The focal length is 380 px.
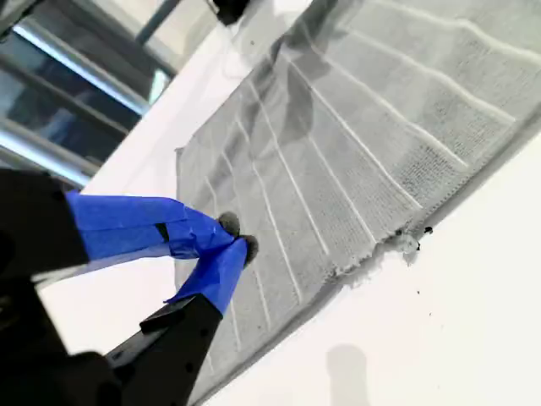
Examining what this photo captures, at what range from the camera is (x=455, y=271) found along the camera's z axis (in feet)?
0.490

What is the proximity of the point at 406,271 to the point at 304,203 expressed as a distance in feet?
0.259

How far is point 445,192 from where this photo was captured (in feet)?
0.527

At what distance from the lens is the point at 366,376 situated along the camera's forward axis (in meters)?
0.160

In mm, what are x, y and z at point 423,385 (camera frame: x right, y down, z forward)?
(55, 68, 143)

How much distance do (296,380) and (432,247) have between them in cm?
9.0

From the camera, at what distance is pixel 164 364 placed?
82 millimetres

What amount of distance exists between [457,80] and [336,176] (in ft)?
0.248

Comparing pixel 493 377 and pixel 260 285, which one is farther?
pixel 260 285

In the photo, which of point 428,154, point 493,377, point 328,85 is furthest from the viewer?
point 328,85

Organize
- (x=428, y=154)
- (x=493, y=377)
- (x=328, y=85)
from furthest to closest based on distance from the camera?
(x=328, y=85) → (x=428, y=154) → (x=493, y=377)

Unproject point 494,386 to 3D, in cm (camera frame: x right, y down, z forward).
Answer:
(7.3, 6.1, 12.6)

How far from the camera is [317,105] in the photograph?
0.867 feet

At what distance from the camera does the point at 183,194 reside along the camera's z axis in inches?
14.64

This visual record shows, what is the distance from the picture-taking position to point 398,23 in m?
0.241

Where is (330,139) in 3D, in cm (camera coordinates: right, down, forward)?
(3.5, -3.9, 23.8)

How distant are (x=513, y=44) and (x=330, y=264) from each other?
131 millimetres

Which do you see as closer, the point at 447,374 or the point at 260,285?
the point at 447,374

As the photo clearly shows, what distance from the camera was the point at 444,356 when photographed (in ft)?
0.462

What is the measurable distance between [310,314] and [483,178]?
101 millimetres

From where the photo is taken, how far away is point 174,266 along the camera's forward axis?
32.3cm
